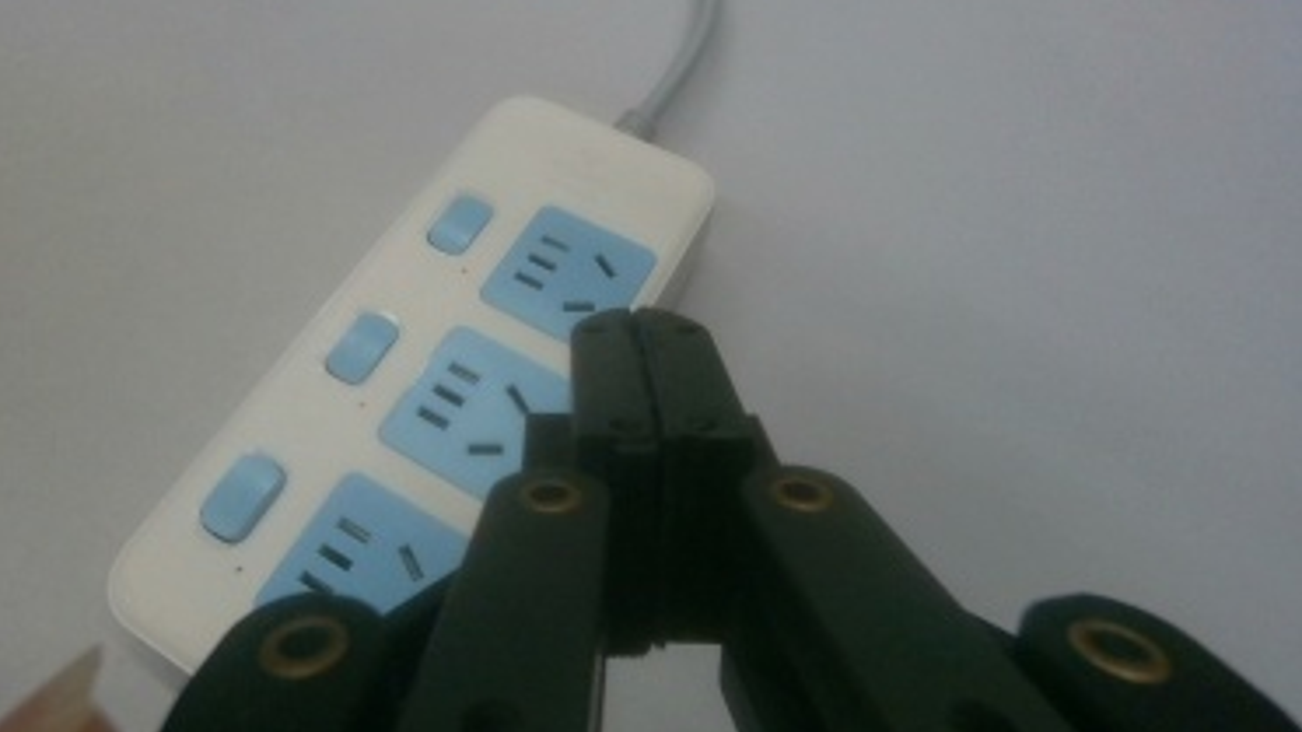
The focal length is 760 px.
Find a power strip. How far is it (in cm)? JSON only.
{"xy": [323, 502], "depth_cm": 16.2}
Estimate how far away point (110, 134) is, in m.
0.251
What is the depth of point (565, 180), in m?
0.207
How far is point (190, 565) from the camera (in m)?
0.156
